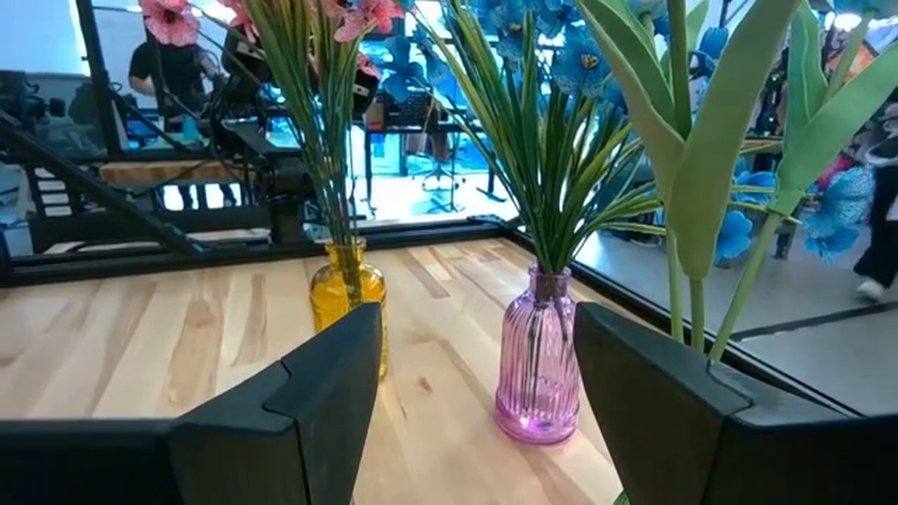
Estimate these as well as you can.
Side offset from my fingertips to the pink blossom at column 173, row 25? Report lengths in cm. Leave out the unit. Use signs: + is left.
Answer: 19.1
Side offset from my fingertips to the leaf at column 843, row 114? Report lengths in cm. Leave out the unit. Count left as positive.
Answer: -14.9
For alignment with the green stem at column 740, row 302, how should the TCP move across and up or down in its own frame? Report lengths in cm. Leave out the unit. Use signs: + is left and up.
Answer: -12.1, -3.8
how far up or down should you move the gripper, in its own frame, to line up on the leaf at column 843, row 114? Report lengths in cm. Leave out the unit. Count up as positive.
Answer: 4.3
